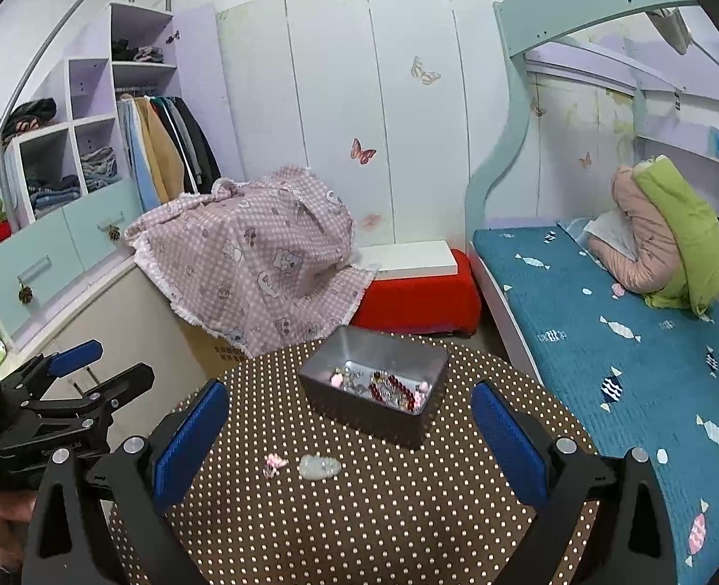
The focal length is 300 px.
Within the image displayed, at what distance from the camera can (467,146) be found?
1289 millimetres

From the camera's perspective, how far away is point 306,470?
270 mm

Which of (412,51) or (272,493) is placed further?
(412,51)

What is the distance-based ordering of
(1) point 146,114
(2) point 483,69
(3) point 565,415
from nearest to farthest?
(3) point 565,415, (1) point 146,114, (2) point 483,69

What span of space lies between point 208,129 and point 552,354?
1.711 meters

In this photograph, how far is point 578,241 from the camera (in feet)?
4.004

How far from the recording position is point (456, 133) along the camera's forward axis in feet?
4.145

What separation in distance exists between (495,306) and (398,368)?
0.888m

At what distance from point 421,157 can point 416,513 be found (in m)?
1.435

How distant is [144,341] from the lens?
0.868 m

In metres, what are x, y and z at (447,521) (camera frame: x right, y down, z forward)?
(0.082, 0.206, 0.209)

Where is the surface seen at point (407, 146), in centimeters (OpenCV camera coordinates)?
(23.4, -70.1, 132.7)

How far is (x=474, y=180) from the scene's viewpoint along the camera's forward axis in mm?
1355

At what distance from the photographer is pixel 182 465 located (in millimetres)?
66

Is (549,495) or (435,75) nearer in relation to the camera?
(549,495)

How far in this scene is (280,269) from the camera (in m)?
0.996

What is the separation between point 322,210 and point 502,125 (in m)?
0.976

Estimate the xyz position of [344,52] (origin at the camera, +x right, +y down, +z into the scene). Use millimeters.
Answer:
(-57, -1128, 1100)

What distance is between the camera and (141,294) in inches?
34.42

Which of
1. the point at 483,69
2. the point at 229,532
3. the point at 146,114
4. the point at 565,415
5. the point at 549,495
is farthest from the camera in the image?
the point at 483,69

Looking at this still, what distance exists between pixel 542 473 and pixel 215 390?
10.8 cm

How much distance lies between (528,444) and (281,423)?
1.064 feet
